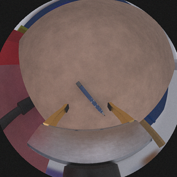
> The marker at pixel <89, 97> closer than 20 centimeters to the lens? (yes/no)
Yes
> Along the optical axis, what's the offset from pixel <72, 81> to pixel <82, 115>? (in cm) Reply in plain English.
Pixel <82, 115> is more remote from the camera than pixel <72, 81> by 2.7 centimeters.
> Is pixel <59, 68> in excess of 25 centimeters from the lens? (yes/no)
No
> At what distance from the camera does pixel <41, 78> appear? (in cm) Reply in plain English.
The range from the camera to pixel <41, 78> is 15.4 centimeters.
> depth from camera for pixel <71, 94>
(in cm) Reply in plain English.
Looking through the camera, pixel <71, 94> is about 16.8 centimeters away.
